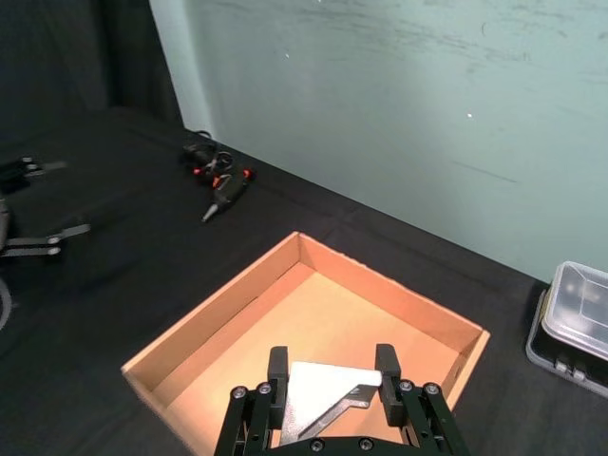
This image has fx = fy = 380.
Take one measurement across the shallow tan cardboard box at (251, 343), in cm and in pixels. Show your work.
True size ≈ 25.5 cm
Edge pixels: (123, 368), (440, 307)
Size in pixels = √((440 - 123)² + (368 - 307)²) = 323 px
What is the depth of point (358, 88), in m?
0.722
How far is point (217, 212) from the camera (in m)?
0.479
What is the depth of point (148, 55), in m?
0.877
